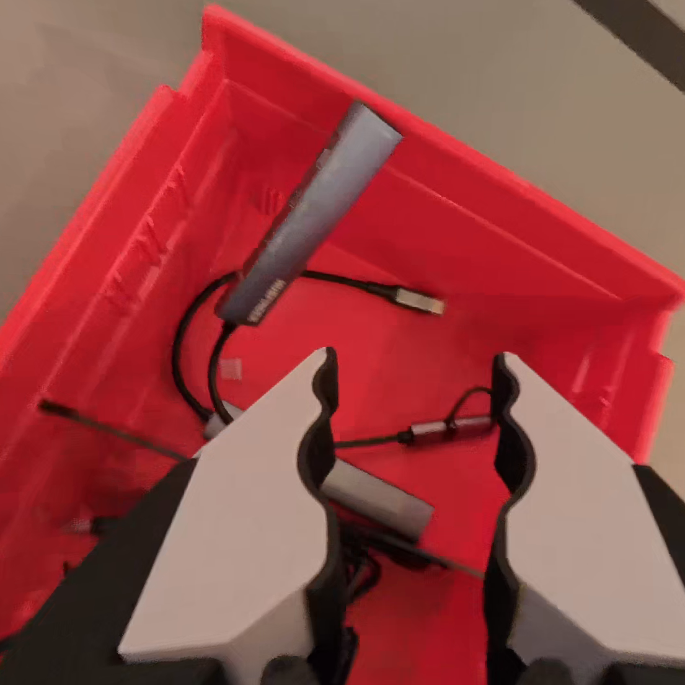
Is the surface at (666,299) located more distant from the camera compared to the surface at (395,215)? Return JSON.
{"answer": false}
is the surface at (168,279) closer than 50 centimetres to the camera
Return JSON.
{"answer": true}
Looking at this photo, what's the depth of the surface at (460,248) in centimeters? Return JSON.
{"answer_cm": 23.9}
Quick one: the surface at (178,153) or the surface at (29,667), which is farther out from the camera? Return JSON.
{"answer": "surface at (178,153)"}
